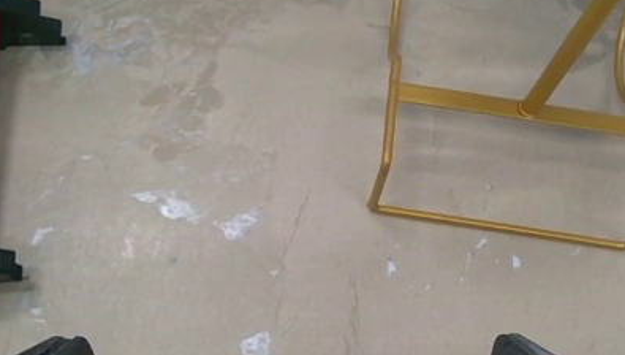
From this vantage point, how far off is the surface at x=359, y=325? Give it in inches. 14.0
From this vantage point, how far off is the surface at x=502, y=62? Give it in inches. 17.3
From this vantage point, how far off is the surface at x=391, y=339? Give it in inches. 13.9
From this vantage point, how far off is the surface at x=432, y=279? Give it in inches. 14.6
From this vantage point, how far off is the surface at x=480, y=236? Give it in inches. 15.1
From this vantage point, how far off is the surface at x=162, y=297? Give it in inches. 14.1
